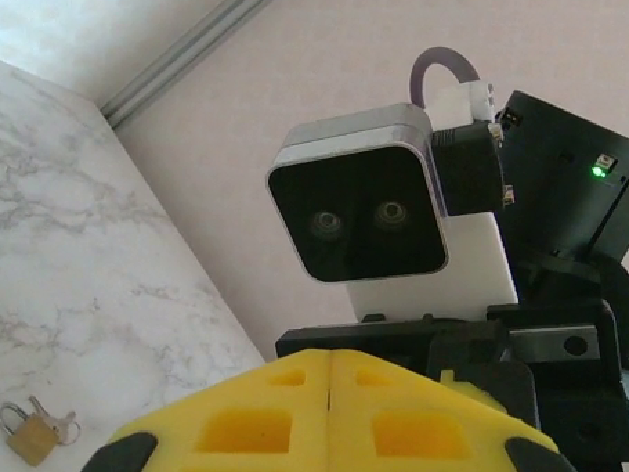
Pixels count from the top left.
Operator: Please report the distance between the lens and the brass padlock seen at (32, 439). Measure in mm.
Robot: About 332 mm.
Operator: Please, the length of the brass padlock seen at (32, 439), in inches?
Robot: About 1.7 in.
